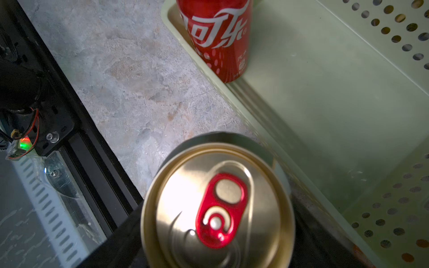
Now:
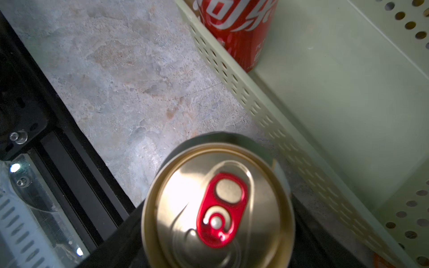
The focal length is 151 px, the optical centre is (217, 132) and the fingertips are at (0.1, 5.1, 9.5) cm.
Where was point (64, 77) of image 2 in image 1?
[87, 88]
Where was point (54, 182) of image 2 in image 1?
[78, 174]
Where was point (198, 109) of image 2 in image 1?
[194, 112]
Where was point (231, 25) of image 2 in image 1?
[211, 44]
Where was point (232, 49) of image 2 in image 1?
[218, 61]
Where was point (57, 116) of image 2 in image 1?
[81, 120]
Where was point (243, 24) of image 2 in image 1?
[220, 42]
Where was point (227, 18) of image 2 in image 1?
[206, 39]
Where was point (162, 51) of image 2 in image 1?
[165, 63]
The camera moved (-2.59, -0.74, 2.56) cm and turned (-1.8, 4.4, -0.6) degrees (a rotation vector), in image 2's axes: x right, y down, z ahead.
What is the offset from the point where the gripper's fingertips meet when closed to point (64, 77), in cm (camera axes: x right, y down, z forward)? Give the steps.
Same point in image 1: (87, 88)
Lens distortion: small
Corrected for the turn = (87, 88) rotated by (1.8, -4.4, 0.6) degrees = (64, 78)
Shift in y = 78 - 77 = 1 px, too small to triangulate
Depth ≈ 20.1 cm
Right of the camera ≈ -20.5 cm
Down from the camera ≈ -6.9 cm
Offset = (right, down, depth) - fingertips = (-20.5, -6.9, 20.1) - (0.1, 5.1, 9.5) = (-20.6, -12.0, 10.6) cm
Would closing now pinch that exact spot? no
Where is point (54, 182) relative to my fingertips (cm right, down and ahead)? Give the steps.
Same point in image 1: (78, 174)
Lens distortion: small
Corrected for the turn = (78, 174) rotated by (1.8, -4.4, 0.6) degrees = (56, 170)
Shift in y = 170 - 182 = -12 px
Pixels from centre = 170 - 132 = 38 px
Depth = (focal length · move down - pixels from centre · move ahead) / shift = (151 · (-0.74) - 38 · 2.56) / (-12) = (-111.74 - 97.28) / (-12) = -209.02 / (-12) = 17.4 cm
Right of the camera ≈ -18.9 cm
Down from the camera ≈ 5.4 cm
Offset = (right, down, depth) - fingertips = (-18.9, 5.4, 17.4) - (0.1, 5.1, 9.5) = (-19.0, 0.3, 7.9) cm
Would closing now pinch that exact spot? no
